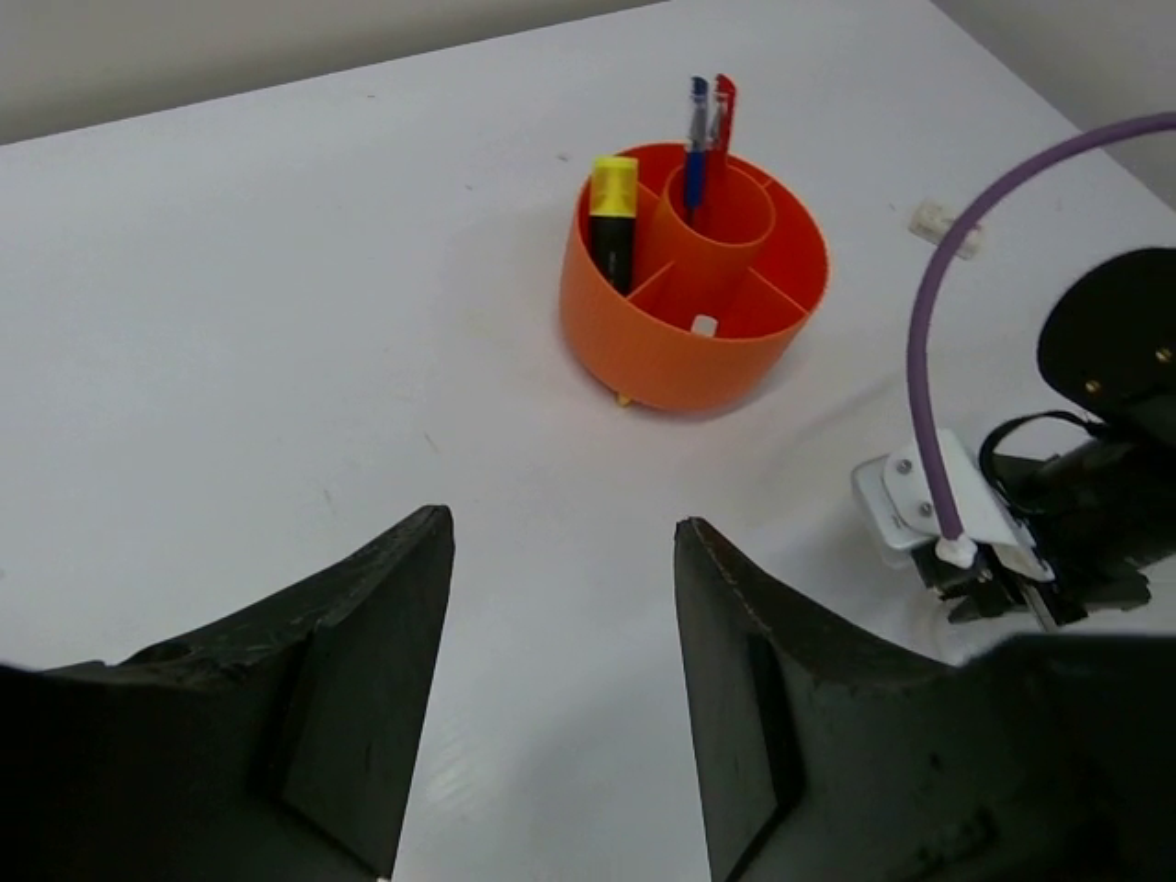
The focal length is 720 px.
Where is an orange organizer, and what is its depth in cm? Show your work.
Position in the image: (748, 267)
Endpoints: (566, 250), (813, 312)
Apparent size = sqrt((813 - 566)^2 + (312 - 250)^2) = 255 px
Real size ≈ 14.2 cm
Depth = focal length * real size / apparent size = 720 * 14.2 / 255 = 40.1 cm
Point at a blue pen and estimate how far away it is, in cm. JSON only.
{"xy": [701, 90], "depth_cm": 36.7}
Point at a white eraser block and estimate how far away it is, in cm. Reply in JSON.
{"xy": [932, 219], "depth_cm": 58.1}
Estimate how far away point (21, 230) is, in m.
0.426
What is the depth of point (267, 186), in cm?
47.9
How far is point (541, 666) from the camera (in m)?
0.368
